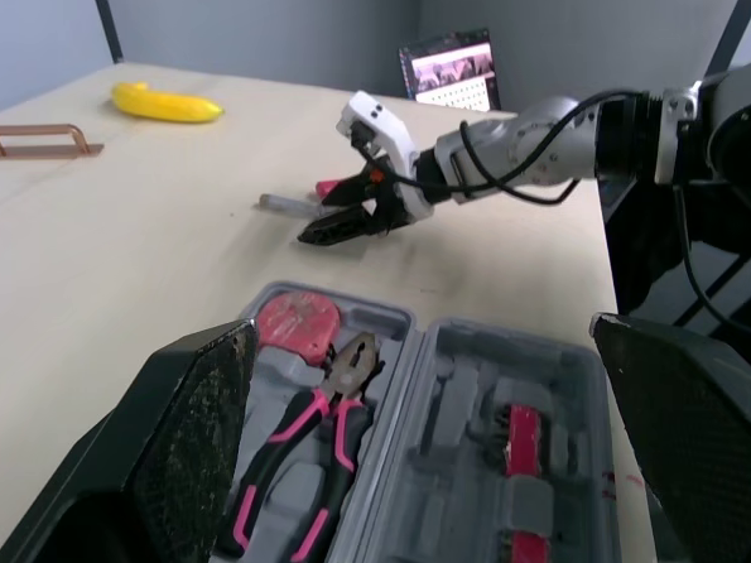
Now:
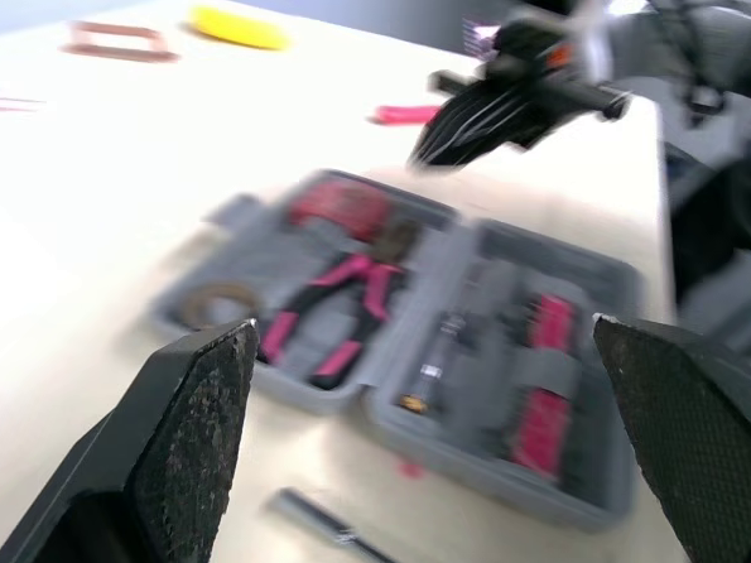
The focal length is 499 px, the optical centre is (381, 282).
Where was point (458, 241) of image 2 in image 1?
[418, 350]
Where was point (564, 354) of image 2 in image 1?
[539, 479]
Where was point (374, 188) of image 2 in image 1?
[326, 298]
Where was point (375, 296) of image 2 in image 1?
[341, 442]
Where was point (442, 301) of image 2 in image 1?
[409, 433]
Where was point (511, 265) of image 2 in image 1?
[474, 370]
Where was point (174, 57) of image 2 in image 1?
[98, 149]
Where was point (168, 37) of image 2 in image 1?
[91, 124]
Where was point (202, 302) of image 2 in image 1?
hidden
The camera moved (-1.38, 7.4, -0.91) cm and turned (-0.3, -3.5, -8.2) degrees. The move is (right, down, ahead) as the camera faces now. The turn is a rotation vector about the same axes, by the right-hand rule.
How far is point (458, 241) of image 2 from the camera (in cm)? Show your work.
In image 1: (418, 350)
Lens distortion: small
Corrected for the turn = (418, 350) rotated by (0.3, 3.5, 8.2) degrees = (439, 355)
Shift in y = 355 − 241 = 114 px
Pixels from centre = 355 − 282 = 73 px
Depth = (focal length × move down − pixels from centre × move ahead) ÷ shift = (499 × 7.4 − 73 × (-0.91)) ÷ 114 = (3692.6 − (-66.43)) ÷ 114 = 3759.03 ÷ 114 = 33.0 cm
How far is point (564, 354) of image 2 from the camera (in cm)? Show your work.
In image 1: (539, 479)
Lens distortion: small
Corrected for the turn = (539, 479) rotated by (0.3, 3.5, 8.2) degrees = (542, 503)
Shift in y = 503 − 354 = 149 px
Pixels from centre = 503 − 282 = 221 px
Depth = (focal length × move down − pixels from centre × move ahead) ÷ shift = (499 × 7.4 − 221 × (-0.91)) ÷ 149 = (3692.6 − (-201.11)) ÷ 149 = 3893.71 ÷ 149 = 26.1 cm
